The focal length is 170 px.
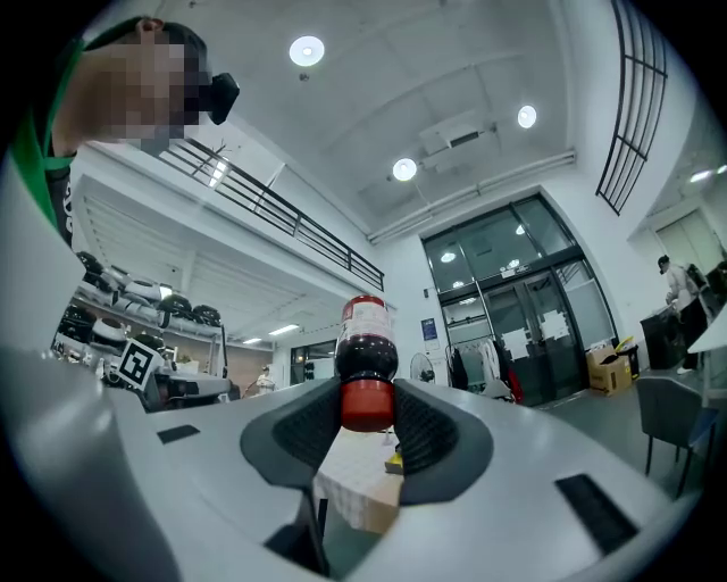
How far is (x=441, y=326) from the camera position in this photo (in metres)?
3.600

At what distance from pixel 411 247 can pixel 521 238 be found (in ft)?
9.695

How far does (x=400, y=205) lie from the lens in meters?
5.223

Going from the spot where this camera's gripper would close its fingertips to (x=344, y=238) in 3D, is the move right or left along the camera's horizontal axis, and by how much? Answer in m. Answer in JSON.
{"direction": "left", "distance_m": 0.563}

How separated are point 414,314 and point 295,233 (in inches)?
120.89

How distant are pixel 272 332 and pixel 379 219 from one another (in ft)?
16.233

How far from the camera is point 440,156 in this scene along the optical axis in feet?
10.628

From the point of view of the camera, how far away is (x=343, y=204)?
4133 millimetres

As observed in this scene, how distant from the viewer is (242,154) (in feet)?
8.421

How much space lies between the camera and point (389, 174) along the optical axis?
4.280 meters

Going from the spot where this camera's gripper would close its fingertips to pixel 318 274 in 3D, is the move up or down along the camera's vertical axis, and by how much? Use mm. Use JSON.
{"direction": "up", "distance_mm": 376}

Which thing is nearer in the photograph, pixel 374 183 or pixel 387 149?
pixel 387 149

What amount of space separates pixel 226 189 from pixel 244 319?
11.415 ft

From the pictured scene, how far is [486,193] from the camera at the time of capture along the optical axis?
146.83 inches

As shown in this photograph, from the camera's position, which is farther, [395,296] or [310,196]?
[395,296]

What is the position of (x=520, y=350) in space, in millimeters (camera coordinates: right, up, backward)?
(3137, -1114, -2765)

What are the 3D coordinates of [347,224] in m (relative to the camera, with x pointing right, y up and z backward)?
(-0.564, 1.947, -4.446)

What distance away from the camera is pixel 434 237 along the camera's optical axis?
4.780 m

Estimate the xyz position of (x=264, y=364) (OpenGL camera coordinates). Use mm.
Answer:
(-4333, -2838, -6304)

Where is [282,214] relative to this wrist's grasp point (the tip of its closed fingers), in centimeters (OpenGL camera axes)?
(-147.2, 147.4, -253.3)

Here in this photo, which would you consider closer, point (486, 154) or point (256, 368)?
point (486, 154)

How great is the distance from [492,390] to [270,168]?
6220mm

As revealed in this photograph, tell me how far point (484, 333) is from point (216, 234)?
4.748 m

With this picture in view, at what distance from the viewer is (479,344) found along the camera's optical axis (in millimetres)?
2882

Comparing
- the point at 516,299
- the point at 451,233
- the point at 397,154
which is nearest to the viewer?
the point at 516,299

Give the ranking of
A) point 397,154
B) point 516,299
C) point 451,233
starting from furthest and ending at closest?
1. point 451,233
2. point 397,154
3. point 516,299

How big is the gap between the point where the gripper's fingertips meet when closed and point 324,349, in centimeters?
612.3
